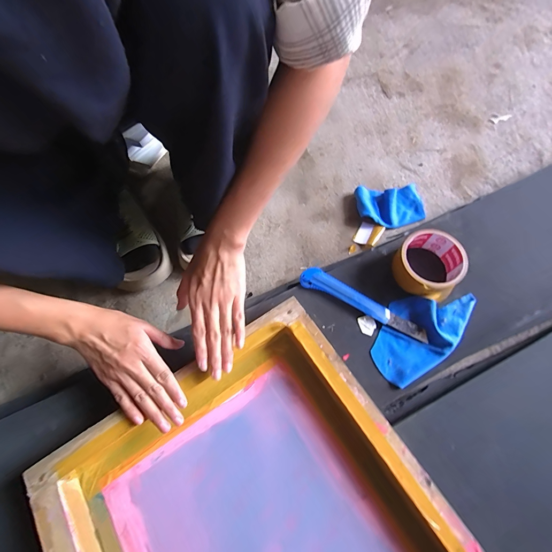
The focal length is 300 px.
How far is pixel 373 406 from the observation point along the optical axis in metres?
0.34

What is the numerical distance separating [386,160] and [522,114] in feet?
1.01

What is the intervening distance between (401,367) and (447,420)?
0.08 meters

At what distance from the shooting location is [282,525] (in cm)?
32.6

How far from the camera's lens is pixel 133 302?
46.8cm

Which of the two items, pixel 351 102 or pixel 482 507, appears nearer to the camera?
pixel 482 507

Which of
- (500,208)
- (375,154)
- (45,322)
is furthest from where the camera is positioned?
(375,154)

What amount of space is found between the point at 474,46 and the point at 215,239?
770 millimetres

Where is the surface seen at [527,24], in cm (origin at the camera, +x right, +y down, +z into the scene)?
(59.4, -59.4, 70.3)

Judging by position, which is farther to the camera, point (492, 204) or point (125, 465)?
point (492, 204)

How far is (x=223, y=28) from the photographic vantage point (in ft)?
0.57

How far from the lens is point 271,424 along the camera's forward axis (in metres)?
0.37

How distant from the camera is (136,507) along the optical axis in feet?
1.09

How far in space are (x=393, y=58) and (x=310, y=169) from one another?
35.6 centimetres

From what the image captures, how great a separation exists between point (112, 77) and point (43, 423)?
1.454 feet

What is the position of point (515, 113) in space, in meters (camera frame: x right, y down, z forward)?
(0.488, -0.330, 0.606)

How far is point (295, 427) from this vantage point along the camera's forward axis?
0.37 m

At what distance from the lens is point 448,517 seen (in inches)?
11.93

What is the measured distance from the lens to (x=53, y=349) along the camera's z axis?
1.431 feet

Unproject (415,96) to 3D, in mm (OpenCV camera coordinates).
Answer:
(292, -374, 621)

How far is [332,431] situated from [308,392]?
0.05 metres

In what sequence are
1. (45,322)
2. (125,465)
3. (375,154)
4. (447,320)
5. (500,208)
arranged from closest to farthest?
(45,322)
(125,465)
(447,320)
(500,208)
(375,154)

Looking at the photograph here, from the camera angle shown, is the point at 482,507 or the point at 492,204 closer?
the point at 482,507
